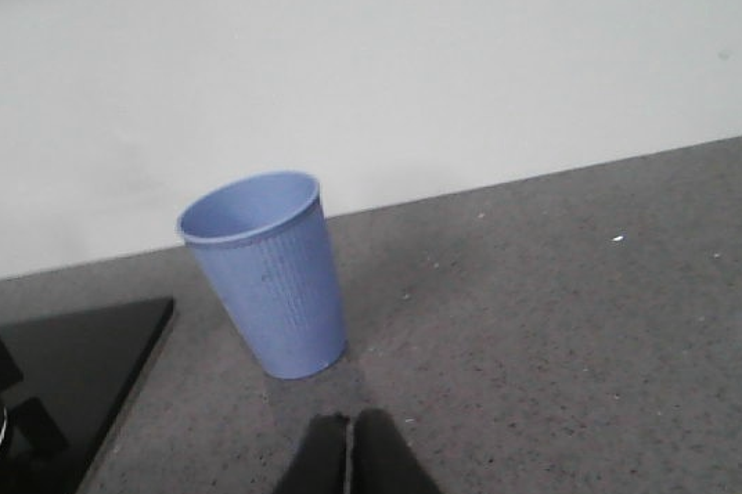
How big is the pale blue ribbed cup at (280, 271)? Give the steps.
Actual size ≈ 12.4 cm
Edges: (235, 182), (328, 366)
Size in the image = √((328 − 235)² + (366 − 182)²) = 206 px
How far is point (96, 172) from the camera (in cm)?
59.0
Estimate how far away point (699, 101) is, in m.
0.52
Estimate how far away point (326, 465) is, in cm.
8.9
